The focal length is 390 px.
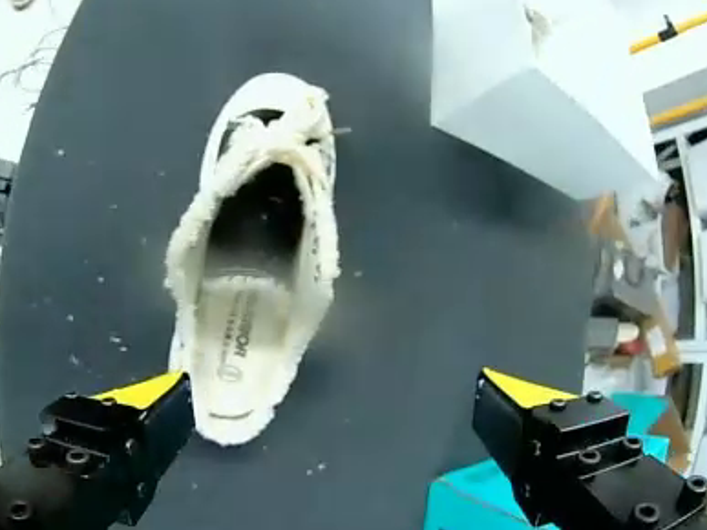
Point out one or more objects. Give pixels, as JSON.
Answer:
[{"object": "shoe", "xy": [254, 267]}]

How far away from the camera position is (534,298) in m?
0.43

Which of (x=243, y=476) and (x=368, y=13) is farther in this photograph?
(x=368, y=13)

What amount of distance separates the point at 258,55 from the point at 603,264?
5.460 feet

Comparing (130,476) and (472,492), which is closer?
(130,476)

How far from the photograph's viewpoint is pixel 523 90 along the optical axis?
0.29 meters

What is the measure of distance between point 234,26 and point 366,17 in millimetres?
150

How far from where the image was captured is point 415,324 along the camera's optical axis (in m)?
0.35

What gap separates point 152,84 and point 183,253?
180 mm

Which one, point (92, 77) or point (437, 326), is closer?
point (92, 77)

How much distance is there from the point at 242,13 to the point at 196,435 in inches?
14.37

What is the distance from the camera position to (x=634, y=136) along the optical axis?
0.42 meters

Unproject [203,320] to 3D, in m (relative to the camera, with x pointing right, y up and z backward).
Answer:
(-0.101, -0.038, -0.247)

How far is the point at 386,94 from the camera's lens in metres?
0.36

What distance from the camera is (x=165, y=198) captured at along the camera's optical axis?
0.26m

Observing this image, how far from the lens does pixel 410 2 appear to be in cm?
39.2

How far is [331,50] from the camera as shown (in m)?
0.33

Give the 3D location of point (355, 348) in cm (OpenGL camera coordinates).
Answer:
(0.2, -7.0, -32.0)
